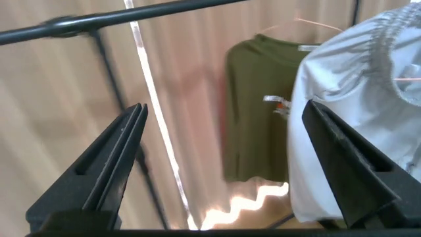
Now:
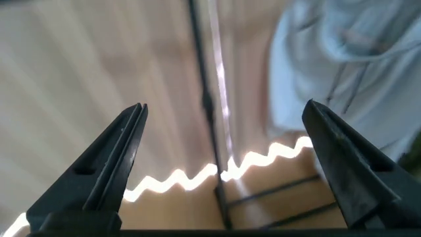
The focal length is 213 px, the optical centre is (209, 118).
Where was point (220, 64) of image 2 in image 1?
[161, 119]
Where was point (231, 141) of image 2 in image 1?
[186, 199]
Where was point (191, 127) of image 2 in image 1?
[139, 187]
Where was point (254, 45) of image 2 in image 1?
[191, 98]
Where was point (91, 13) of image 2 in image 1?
[19, 77]
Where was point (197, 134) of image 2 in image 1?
[148, 195]
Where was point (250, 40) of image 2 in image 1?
[187, 94]
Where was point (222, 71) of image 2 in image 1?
[164, 125]
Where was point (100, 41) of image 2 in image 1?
[29, 103]
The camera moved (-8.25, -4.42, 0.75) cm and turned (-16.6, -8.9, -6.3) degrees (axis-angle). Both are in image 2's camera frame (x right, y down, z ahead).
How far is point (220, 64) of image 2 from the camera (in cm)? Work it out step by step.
Match in image 1: (161, 119)
Lens distortion: small
With the camera's turn undone = (161, 119) rotated by (16.6, 8.9, 6.3) degrees = (197, 53)
Disparity in x = 197 − 220 = -23 px
Pixels from centre = 197 − 209 = -12 px
Depth = (focal length × move right − pixels from centre × move ahead) / disparity = (213 × (-8.25) − (-12) × 0.75) / (-23) = (-1757.25 − (-9)) / (-23) = -1748.25 / (-23) = 76.0 cm
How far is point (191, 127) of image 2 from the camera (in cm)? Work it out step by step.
Match in image 1: (139, 187)
Lens distortion: small
With the camera's turn undone = (139, 187) rotated by (16.6, 8.9, 6.3) degrees = (173, 116)
Disparity in x = 173 − 191 = -18 px
Pixels from centre = 173 − 209 = -36 px
Depth = (focal length × move right − pixels from centre × move ahead) / disparity = (213 × (-8.25) − (-36) × 0.75) / (-18) = (-1757.25 − (-27)) / (-18) = -1730.25 / (-18) = 96.1 cm
